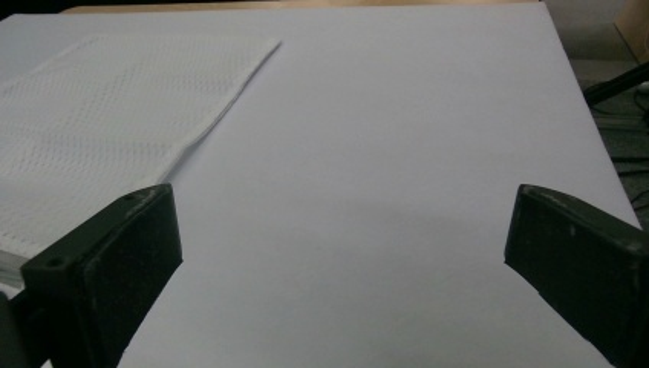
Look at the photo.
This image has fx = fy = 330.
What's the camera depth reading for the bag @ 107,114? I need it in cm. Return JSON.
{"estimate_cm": 30.1}

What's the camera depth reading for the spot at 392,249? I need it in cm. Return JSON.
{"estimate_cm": 16.6}

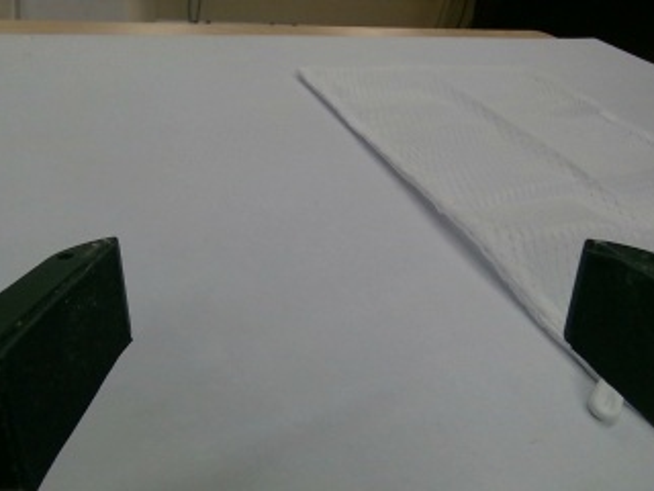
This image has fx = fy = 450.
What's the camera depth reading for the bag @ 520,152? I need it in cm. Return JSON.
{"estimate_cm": 35.1}

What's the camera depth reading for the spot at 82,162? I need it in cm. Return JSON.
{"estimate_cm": 24.9}

